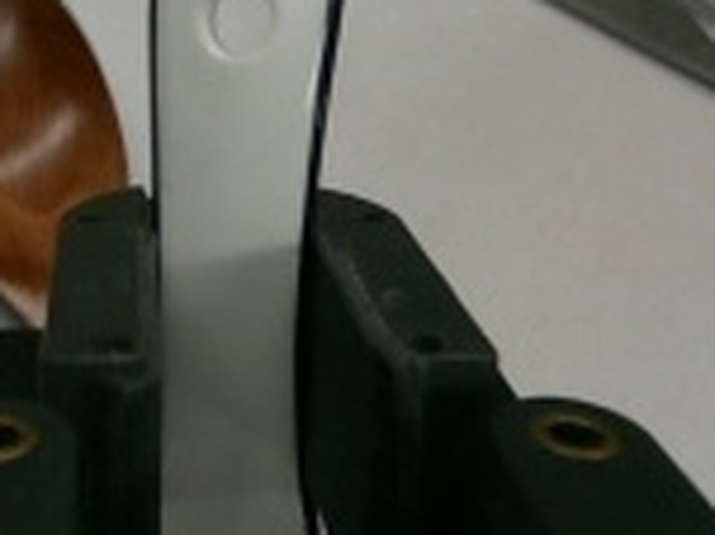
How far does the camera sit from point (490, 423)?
0.247 feet

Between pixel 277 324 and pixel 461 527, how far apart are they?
0.90 inches

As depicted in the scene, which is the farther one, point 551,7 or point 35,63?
point 551,7

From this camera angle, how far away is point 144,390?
72 mm

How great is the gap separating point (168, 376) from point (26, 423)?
0.077ft

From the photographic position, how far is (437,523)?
3.11 inches

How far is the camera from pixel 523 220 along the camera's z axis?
0.252 meters

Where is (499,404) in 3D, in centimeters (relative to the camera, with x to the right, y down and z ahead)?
(0.9, 1.0, 7.8)

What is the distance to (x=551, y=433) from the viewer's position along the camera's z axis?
0.249 ft

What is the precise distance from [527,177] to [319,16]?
175 mm

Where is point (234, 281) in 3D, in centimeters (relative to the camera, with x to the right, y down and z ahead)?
(-1.1, 0.1, 9.0)

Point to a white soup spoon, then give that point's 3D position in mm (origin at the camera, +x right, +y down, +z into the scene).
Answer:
(239, 11), at (-10, -22, 87)

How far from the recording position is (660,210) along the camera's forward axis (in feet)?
0.905

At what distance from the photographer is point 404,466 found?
0.077 meters

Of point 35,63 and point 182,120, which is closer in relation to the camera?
point 182,120

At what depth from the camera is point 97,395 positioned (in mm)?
71

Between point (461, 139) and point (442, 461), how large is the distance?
0.593 feet
